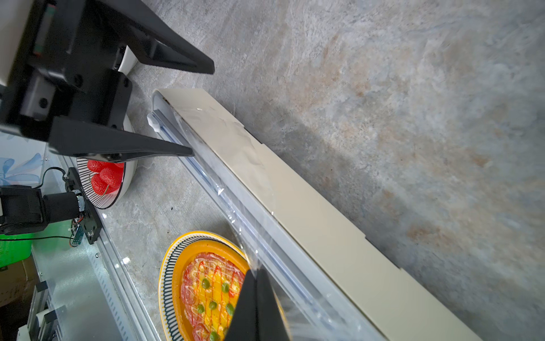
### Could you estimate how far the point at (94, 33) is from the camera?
The camera is 12.6 cm from the point at (94, 33).

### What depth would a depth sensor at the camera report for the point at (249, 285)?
Somewhere near 8.0 cm.

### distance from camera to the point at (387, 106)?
Roughly 16.1 cm from the viewpoint.

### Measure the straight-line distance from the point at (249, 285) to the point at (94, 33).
17.3 cm

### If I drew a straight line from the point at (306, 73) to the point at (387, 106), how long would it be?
Roughly 7.9 cm in a straight line.

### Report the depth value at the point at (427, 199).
Estimated at 15.1 cm.

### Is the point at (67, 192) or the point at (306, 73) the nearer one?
The closer one is the point at (306, 73).

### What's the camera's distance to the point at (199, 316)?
Estimated at 25.9 cm.

